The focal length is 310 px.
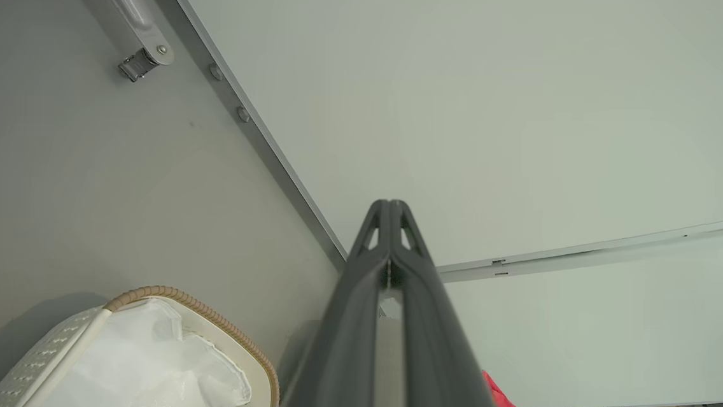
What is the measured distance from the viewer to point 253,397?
45.6 centimetres

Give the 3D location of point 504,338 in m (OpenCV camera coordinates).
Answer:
(0.483, 0.456, 0.993)

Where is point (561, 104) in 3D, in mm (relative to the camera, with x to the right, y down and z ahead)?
(371, -185, 551)

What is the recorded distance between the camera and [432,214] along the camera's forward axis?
0.77 m

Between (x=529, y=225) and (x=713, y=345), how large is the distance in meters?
0.80

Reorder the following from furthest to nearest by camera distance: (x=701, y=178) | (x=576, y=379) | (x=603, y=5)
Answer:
(x=576, y=379)
(x=701, y=178)
(x=603, y=5)

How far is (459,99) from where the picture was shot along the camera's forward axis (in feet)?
1.94

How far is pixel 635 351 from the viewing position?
90.5 centimetres

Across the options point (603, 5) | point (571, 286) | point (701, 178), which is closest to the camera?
point (603, 5)

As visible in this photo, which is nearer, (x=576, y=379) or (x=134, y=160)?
(x=134, y=160)

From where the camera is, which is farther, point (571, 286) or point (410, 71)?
point (571, 286)

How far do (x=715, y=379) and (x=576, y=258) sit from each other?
33.65 inches

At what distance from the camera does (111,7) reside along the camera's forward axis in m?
0.50

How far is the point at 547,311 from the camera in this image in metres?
0.88

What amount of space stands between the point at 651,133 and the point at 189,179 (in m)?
0.86

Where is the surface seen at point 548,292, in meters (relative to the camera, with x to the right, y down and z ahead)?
(0.534, 0.255, 0.836)

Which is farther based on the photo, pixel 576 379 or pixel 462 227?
pixel 576 379

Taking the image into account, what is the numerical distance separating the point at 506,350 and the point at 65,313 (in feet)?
3.79

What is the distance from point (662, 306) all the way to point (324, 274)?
955mm

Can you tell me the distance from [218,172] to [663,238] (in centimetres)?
101.3

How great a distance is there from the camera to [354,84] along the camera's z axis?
0.62m

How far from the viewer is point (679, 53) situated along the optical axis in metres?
0.45

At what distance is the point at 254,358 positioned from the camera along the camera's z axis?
1.472 ft
